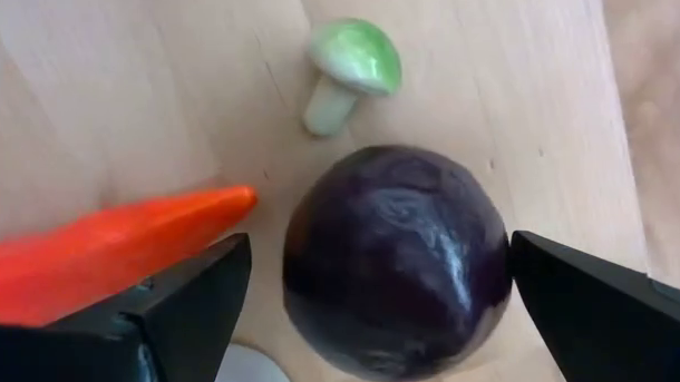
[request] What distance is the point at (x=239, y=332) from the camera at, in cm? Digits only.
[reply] 14.0
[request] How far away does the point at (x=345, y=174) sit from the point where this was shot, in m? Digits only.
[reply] 0.095
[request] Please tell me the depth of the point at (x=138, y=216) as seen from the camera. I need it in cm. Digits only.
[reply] 10.9
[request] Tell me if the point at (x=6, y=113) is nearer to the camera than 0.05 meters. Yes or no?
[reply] no
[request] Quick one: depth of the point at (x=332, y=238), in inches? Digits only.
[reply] 3.4
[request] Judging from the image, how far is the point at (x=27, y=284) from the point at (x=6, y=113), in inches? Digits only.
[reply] 2.3
